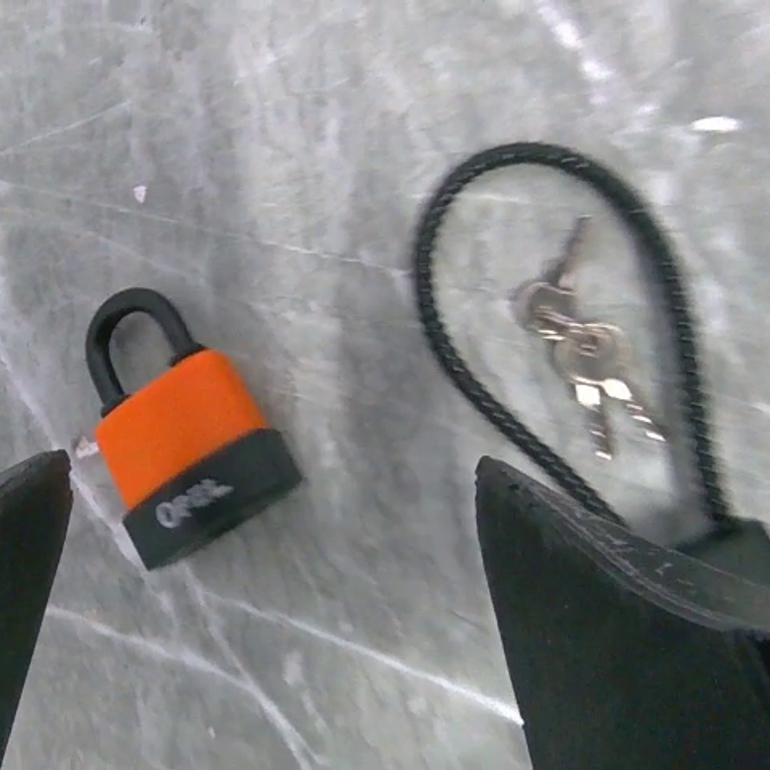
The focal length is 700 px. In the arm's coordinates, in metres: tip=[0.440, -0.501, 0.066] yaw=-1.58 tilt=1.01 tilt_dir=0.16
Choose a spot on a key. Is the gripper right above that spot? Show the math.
Key: at (592, 353)
Where the gripper would land: (303, 469)
Gap right in the image ≈ 0.071 m
Gap up in the image ≈ 0.029 m
Image right, in the arm's axes = (cos(yaw), sin(yaw)) = (cos(-1.58), sin(-1.58)) = (-0.009, -1.000)
Image up, in the arm's axes = (-sin(yaw), cos(yaw)) = (1.000, -0.009)
Move = gap right × image right + gap up × image up = 0.071 × (-0.009, -1.000) + 0.029 × (1.000, -0.009) = (0.028, -0.071) m
Target = tip + move = (0.440, -0.501) + (0.028, -0.071) = (0.468, -0.572) m
Length of the move = √(0.028² + (-0.071)²) = 0.076 m
Lined up (within 0.02 m)? 0.076 ≥ 0.02, so no
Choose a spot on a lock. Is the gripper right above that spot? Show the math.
Lock: at (194, 453)
Where the gripper would land: (303, 469)
Gap right in the image ≈ -0.025 m
Gap up in the image ≈ 0.003 m
Image right, in the arm's axes = (cos(yaw), sin(yaw)) = (cos(-1.58), sin(-1.58)) = (-0.009, -1.000)
Image up, in the arm's axes = (-sin(yaw), cos(yaw)) = (1.000, -0.009)
Move = gap right × image right + gap up × image up = -0.025 × (-0.009, -1.000) + 0.003 × (1.000, -0.009) = (0.003, 0.025) m
Target = tip + move = (0.440, -0.501) + (0.003, 0.025) = (0.443, -0.476) m
Length of the move = √(0.003² + 0.025²) = 0.025 m
Lined up (within 0.02 m)? 0.025 ≥ 0.02, so no
